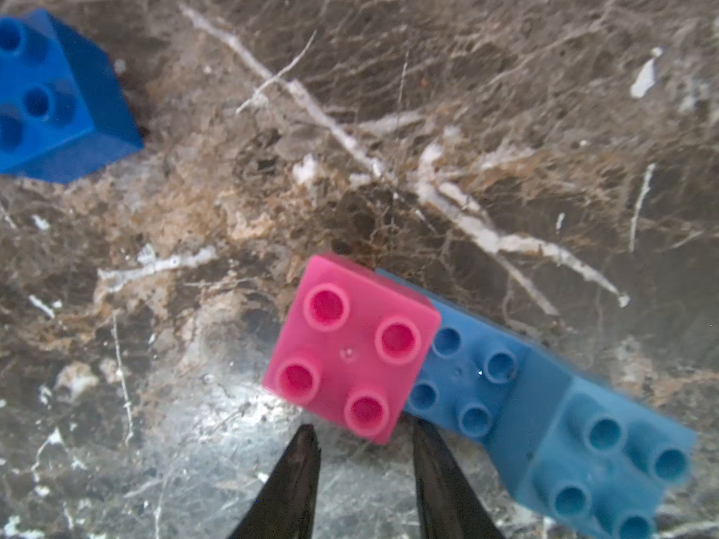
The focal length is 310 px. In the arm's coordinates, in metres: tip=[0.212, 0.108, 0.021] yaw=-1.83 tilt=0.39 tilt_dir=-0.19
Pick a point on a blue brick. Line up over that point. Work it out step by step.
Blue brick: at (33, 79)
Going straight down, the gripper lands at: (368, 412)
Offset right in the image ≈ -0.090 m
Offset up in the image ≈ 0.097 m
Image right, in the arm's axes = (cos(yaw), sin(yaw)) = (cos(-1.83), sin(-1.83)) = (-0.256, -0.967)
Image up, in the arm's axes = (-sin(yaw), cos(yaw)) = (0.967, -0.256)
Move = offset right × image right + offset up × image up = -0.090 × (-0.256, -0.967) + 0.097 × (0.967, -0.256) = (0.117, 0.062) m
Goal = tip + move = (0.212, 0.108) + (0.117, 0.062) = (0.329, 0.170) m
Length of the move = √(0.117² + 0.062²) = 0.132 m
Lined up to begin with (within 0.02 m)? 0.132 ≥ 0.02, so no
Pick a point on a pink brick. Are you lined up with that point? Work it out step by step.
Pink brick: at (359, 328)
Going straight down, the gripper lands at: (368, 412)
Offset right in the image ≈ -0.001 m
Offset up in the image ≈ 0.039 m
Image right, in the arm's axes = (cos(yaw), sin(yaw)) = (cos(-1.83), sin(-1.83)) = (-0.256, -0.967)
Image up, in the arm's axes = (-sin(yaw), cos(yaw)) = (0.967, -0.256)
Move = offset right × image right + offset up × image up = -0.001 × (-0.256, -0.967) + 0.039 × (0.967, -0.256) = (0.038, -0.009) m
Goal = tip + move = (0.212, 0.108) + (0.038, -0.009) = (0.250, 0.099) m
Length of the move = √(0.038² + (-0.009)²) = 0.039 m
Lined up (within 0.02 m)? 0.039 ≥ 0.02, so no
